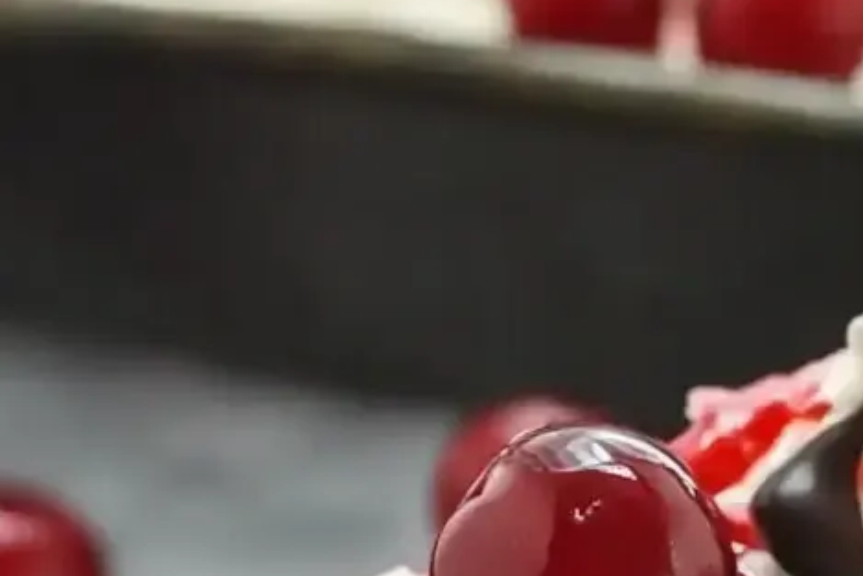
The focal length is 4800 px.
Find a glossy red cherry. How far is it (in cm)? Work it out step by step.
Pixel: (584, 571)
Opposite edges: (429, 571), (733, 569)
Size in pixels = √((733 - 429)² + (571 - 569)²) = 304 px
Actual size ≈ 2.0 cm
Distance = focal length × actual size / size in pixels = 4800 × 2.0 / 304 = 31.6 cm
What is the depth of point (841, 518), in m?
0.33
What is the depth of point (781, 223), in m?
0.45
